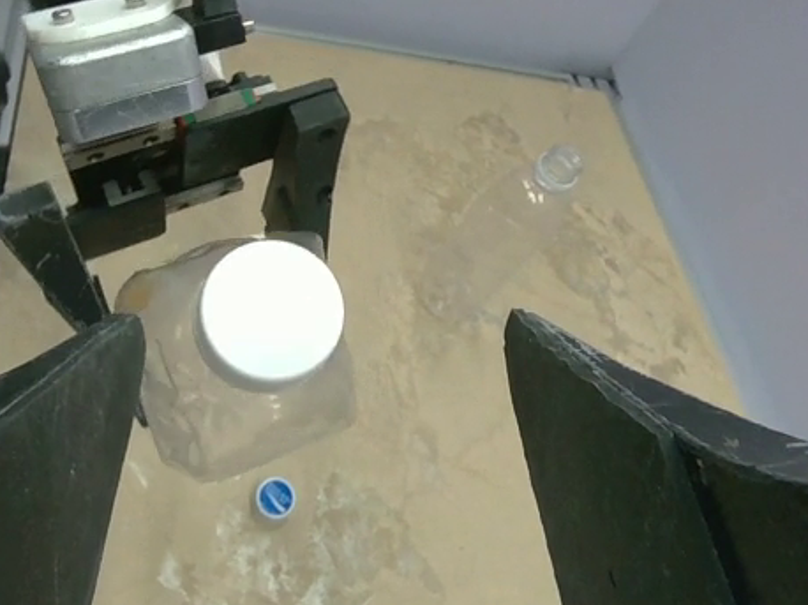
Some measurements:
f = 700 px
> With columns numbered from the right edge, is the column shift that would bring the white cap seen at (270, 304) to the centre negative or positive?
Negative.
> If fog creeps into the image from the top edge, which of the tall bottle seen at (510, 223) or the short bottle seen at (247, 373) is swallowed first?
The tall bottle.
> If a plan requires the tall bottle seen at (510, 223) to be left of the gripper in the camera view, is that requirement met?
No.
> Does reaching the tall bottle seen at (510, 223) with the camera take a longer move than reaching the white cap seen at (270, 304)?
Yes.
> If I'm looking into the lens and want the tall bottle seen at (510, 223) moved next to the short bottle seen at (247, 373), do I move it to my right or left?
Right.
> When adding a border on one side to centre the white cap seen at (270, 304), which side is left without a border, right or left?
Right.
